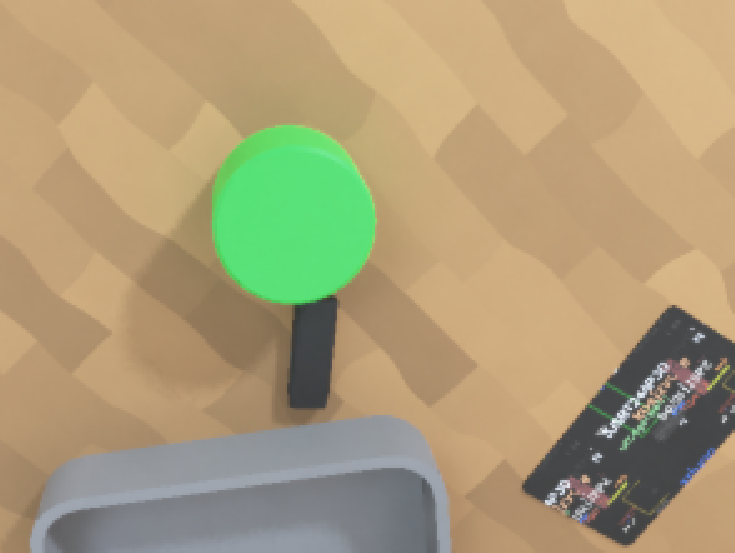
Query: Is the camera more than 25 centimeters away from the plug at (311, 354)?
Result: yes
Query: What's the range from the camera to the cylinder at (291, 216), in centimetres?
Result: approx. 29.1 centimeters
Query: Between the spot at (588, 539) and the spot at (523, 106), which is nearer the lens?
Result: the spot at (523, 106)
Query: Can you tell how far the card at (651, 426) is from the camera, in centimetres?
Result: approx. 36.9 centimeters
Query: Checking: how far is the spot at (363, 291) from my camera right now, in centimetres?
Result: approx. 33.6 centimeters
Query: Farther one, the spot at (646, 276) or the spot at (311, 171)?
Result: the spot at (646, 276)
